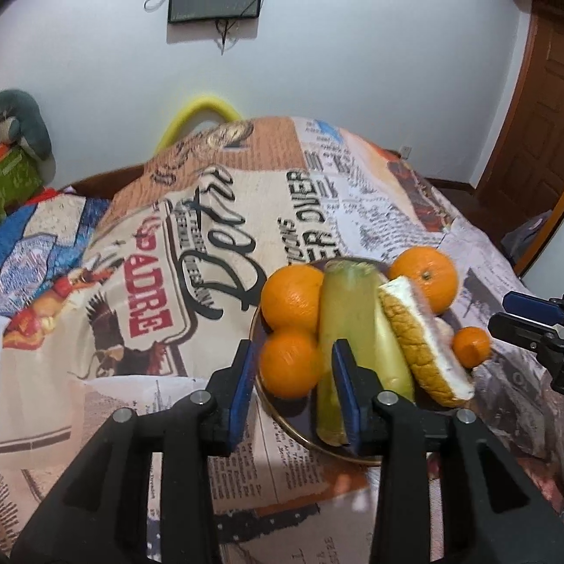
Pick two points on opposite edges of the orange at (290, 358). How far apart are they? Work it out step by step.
Physical size ≈ 4.4 cm
Edges: (287, 328), (294, 399)
Size in the image = √((294 − 287)² + (399 − 328)²) = 71 px
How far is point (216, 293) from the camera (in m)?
0.231
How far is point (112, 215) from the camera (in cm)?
39.7
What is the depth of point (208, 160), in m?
0.411
